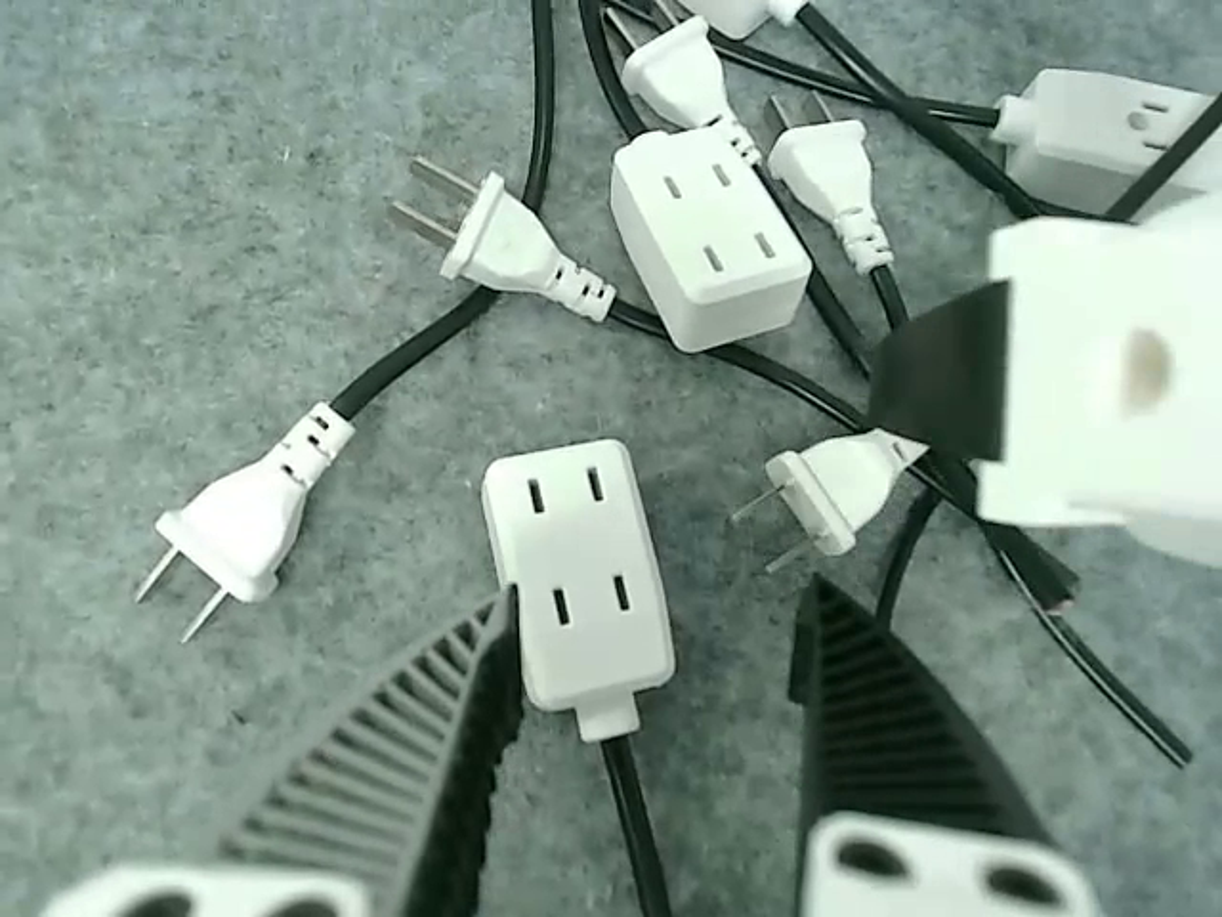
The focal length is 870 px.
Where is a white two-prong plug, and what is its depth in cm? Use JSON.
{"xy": [833, 486], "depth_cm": 15.9}
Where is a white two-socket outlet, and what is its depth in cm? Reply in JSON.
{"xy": [1083, 132], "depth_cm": 16.9}
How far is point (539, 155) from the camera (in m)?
0.175
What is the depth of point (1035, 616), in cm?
16.7
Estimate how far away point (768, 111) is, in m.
0.181
